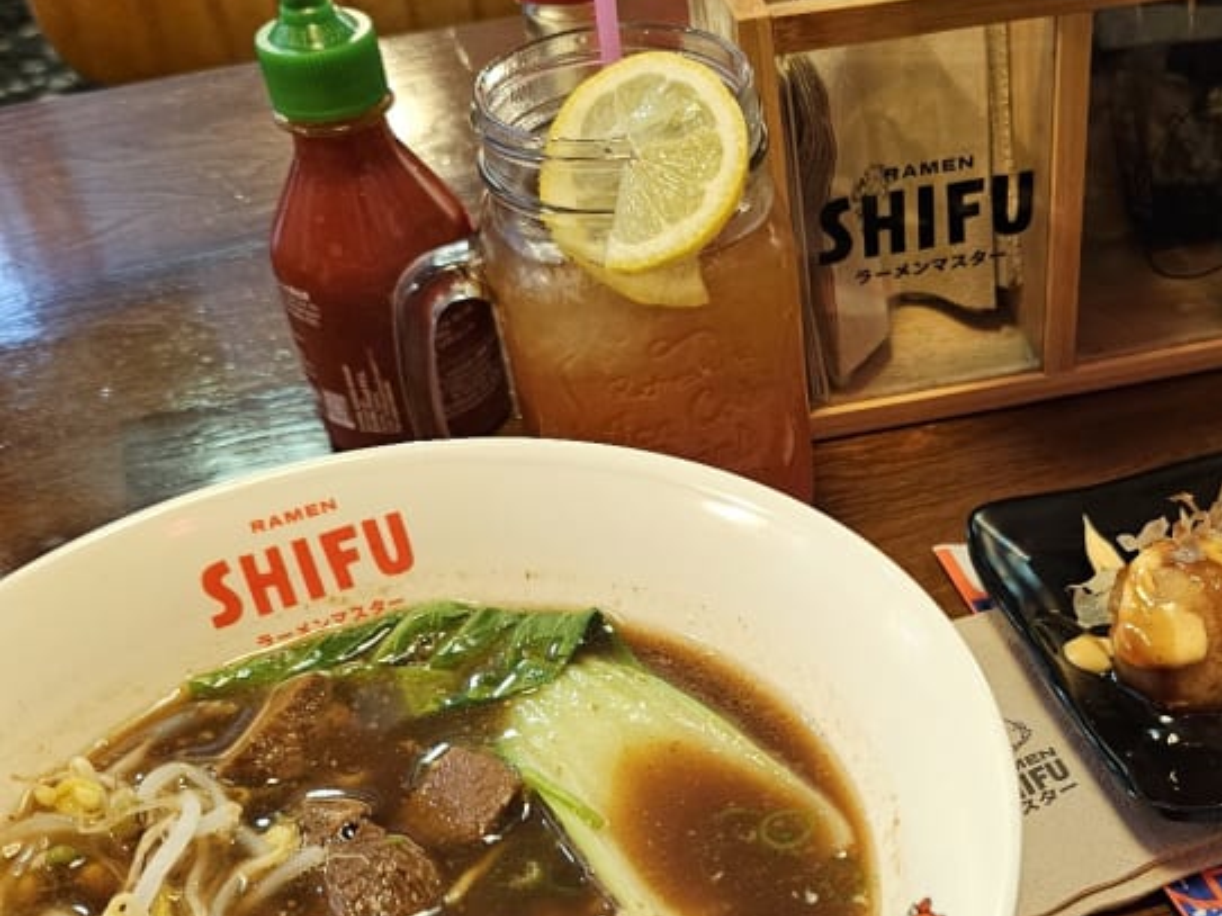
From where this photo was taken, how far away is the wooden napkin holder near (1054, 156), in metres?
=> 0.637 m
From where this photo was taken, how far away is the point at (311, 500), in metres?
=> 0.521 m
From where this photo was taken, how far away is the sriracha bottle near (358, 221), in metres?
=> 0.591 m
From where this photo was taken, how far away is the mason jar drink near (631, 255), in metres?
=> 0.548 m
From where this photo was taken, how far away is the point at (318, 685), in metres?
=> 0.527 m
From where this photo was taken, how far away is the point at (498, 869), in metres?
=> 0.495 m
